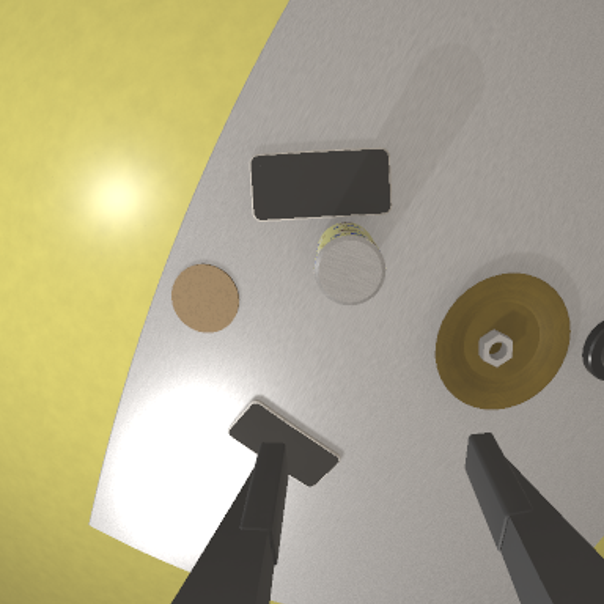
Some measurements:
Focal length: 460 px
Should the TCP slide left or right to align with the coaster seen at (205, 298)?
Left.
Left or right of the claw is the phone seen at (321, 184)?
Left.
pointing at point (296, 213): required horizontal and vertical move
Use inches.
2.3 in to the left, 1.0 in up.
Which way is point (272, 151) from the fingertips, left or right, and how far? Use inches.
3.3 in to the left.
